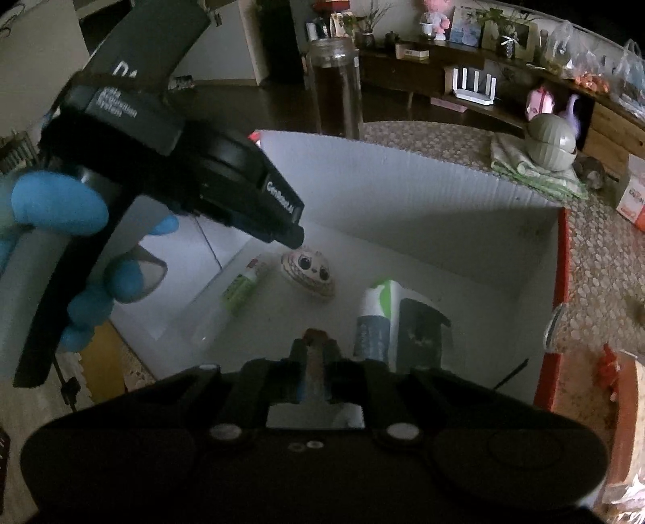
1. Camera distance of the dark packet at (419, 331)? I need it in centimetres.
17.6 cm.
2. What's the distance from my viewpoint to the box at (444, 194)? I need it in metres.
0.207 m.
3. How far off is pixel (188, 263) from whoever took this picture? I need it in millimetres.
259 mm.
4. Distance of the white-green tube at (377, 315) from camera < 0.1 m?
No.
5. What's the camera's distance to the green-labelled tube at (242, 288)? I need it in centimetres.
26.5 cm.
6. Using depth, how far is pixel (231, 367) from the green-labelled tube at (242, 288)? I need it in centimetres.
7.1 cm.
